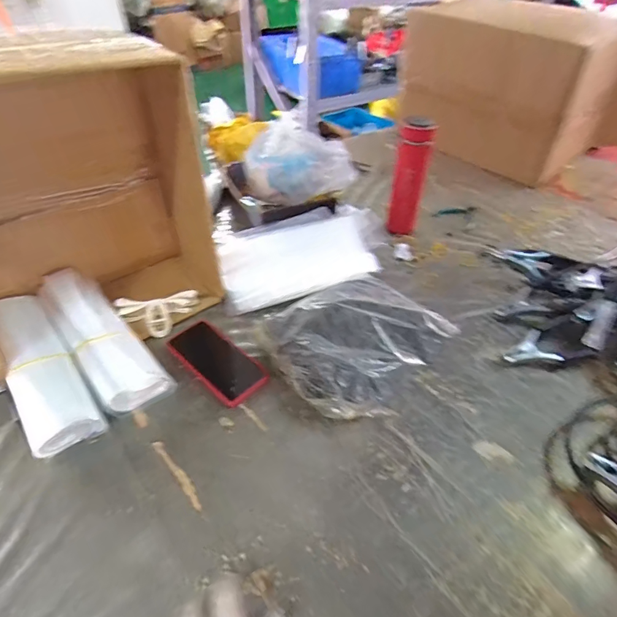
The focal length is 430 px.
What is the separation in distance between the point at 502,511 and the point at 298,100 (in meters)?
2.327

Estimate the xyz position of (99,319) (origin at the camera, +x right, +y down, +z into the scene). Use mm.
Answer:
(-318, 17, 649)

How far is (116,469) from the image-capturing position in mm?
532

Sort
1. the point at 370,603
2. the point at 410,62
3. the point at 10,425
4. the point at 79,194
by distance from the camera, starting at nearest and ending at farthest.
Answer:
1. the point at 370,603
2. the point at 10,425
3. the point at 79,194
4. the point at 410,62

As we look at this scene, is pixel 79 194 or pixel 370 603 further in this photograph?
pixel 79 194

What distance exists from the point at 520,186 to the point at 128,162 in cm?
97.6

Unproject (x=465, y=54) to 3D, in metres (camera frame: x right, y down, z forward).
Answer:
(0.404, -0.653, 1.102)

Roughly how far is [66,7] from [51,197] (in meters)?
0.850

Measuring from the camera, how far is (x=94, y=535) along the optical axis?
0.477 meters

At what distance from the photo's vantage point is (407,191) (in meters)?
0.880

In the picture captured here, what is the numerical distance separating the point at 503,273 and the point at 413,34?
77.2cm

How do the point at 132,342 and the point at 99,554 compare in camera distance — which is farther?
the point at 132,342

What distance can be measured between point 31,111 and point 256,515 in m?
0.604

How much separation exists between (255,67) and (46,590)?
8.830ft

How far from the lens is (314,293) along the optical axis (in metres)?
0.722

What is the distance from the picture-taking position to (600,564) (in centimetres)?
46.5

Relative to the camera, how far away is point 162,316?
2.323 feet

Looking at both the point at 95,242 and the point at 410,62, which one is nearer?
the point at 95,242

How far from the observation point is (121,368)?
1.898ft

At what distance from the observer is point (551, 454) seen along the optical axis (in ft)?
1.838

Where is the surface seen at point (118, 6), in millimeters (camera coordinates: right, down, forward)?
(-555, -881, 1247)

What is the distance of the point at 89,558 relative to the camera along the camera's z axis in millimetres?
460

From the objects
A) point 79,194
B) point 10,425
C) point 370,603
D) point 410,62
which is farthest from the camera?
point 410,62
